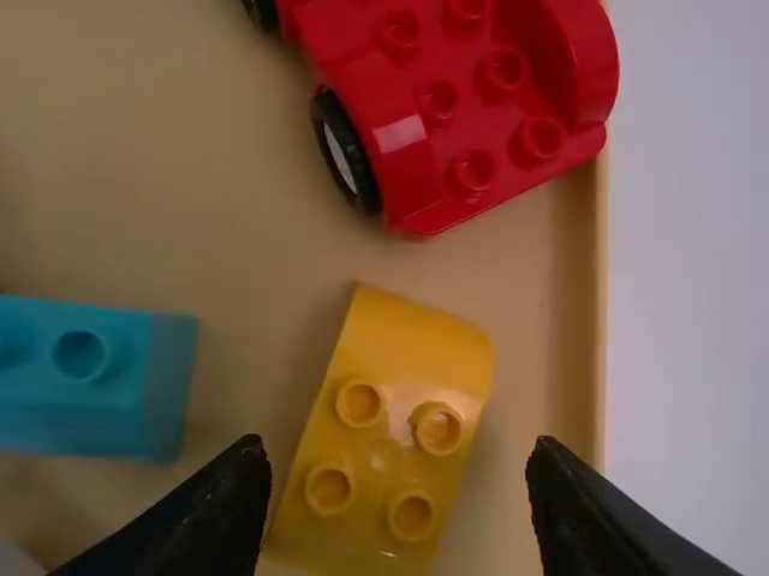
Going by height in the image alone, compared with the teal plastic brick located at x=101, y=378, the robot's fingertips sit lower.
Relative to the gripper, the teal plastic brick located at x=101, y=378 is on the left.
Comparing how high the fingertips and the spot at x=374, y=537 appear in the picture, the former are higher.
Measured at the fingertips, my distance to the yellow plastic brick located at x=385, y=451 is 0.5 centimetres.
